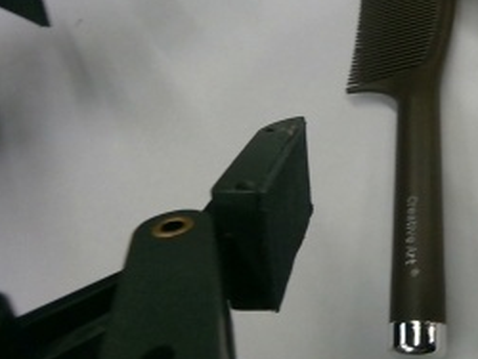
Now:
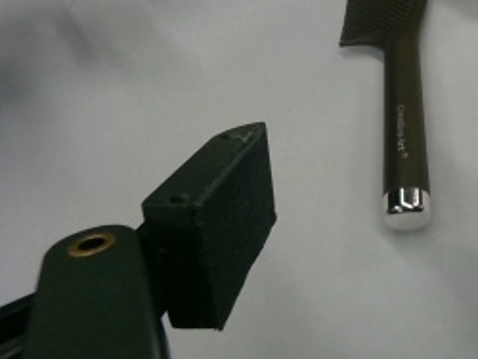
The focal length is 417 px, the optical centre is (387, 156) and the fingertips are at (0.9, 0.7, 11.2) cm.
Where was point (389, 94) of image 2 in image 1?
[401, 160]
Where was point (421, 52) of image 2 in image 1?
[442, 100]
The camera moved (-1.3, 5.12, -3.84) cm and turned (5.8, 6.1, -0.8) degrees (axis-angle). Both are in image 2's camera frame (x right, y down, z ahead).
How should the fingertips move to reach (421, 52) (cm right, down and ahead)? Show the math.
Match in image 1: (442, 100)
Lens distortion: small
Corrected for the turn = (442, 100) rotated by (-5.8, -6.1, 0.8) degrees = (397, 143)
Parallax in y = 143 - 52 = 91 px
Pixels from centre = 143 - 156 = -13 px
Depth = (focal length * move down - pixels from centre * move ahead) / parallax = (417 * 5.12 - (-13) * (-3.84)) / 91 = (2135.04 - 49.92) / 91 = 2085.12 / 91 = 22.9 cm
Right of the camera = (x - centre x) * depth / focal length = (421 - 387) * 22.9 / 417 = 1.9 cm
Down from the camera = (y - centre y) * depth / focal length = (52 - 156) * 22.9 / 417 = -5.7 cm
From the fingertips = (right, down, depth) - fingertips = (1.9, -5.7, 22.9) - (0.9, 0.7, 11.2) = (1.0, -6.4, 11.7) cm
Between the fingers? no
